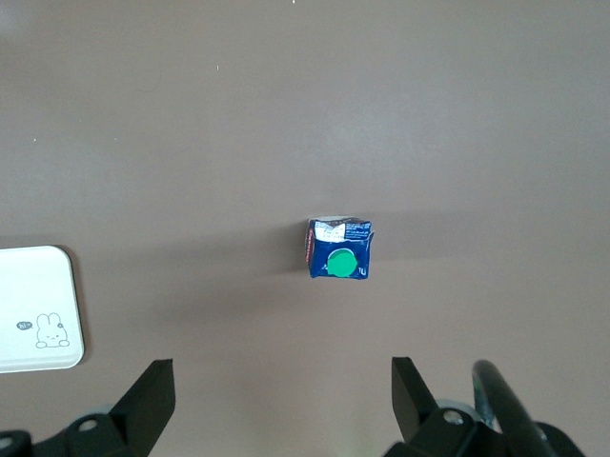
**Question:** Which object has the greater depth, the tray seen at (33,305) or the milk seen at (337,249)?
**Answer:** The tray

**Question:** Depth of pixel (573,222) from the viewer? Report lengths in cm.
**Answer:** 61.4 cm

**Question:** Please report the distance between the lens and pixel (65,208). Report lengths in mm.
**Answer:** 620 mm

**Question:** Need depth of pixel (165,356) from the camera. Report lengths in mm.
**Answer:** 654 mm

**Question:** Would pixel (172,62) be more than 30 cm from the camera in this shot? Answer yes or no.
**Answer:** Yes

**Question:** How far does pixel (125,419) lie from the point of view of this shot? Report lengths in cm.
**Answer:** 11.3 cm

